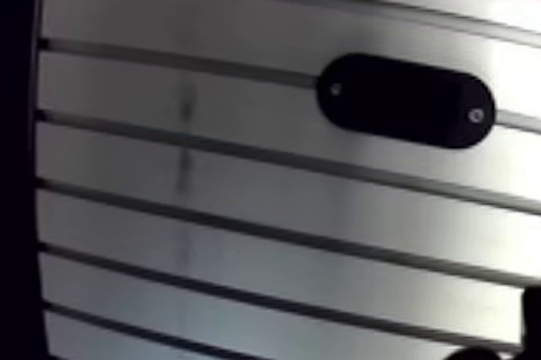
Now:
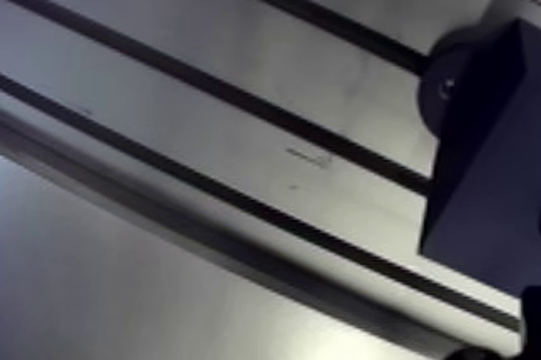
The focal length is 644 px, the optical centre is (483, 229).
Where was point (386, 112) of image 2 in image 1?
out of view
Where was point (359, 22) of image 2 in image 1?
out of view
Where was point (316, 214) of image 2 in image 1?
out of view
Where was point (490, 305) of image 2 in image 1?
out of view
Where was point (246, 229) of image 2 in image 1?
out of view
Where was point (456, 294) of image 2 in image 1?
out of view
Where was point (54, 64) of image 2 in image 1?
out of view
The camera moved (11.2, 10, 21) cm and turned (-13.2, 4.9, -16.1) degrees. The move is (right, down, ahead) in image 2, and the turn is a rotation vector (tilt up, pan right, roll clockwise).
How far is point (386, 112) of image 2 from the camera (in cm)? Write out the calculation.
Match in image 1: out of view, so can't triangulate
Depth ≈ 26.6 cm
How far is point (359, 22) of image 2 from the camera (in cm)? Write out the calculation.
Match in image 1: out of view, so can't triangulate
Depth ≈ 24.7 cm
